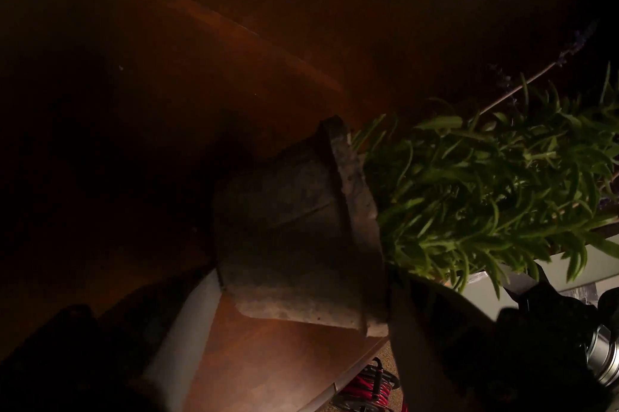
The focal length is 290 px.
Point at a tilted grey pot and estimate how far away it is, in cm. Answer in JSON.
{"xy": [285, 244], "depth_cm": 10.4}
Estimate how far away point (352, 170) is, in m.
0.10
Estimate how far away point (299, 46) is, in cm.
27.6
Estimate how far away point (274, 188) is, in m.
0.11
